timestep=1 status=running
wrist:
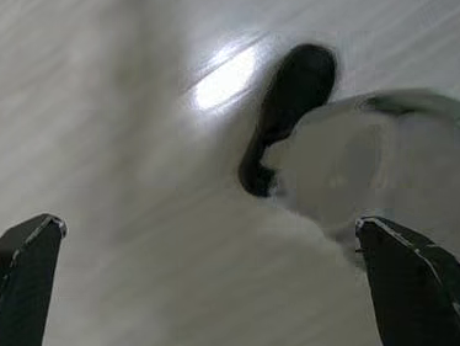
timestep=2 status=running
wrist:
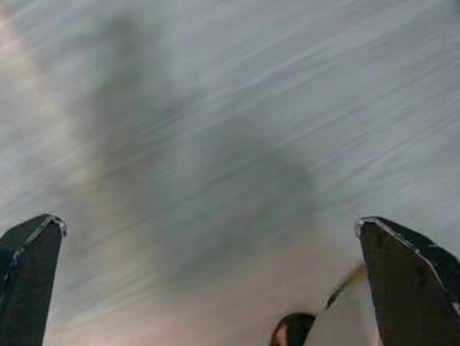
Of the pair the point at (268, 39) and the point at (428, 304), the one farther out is the point at (268, 39).
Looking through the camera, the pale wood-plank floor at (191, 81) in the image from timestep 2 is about 551 millimeters away.
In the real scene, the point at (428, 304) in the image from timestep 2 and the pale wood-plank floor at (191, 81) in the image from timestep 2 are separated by 489 millimeters, point to point.
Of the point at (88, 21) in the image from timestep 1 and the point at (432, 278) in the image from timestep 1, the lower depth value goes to the point at (432, 278) in the image from timestep 1.
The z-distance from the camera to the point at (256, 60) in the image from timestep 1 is 617 millimeters.
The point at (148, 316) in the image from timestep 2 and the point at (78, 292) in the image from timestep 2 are 82 millimeters apart.
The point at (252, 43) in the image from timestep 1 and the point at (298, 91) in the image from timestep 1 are 84 millimeters apart.
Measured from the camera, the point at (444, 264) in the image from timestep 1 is 88 millimeters away.
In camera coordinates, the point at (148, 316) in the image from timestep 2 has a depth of 530 millimeters.
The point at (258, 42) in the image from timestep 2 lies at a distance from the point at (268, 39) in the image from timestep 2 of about 11 millimeters.
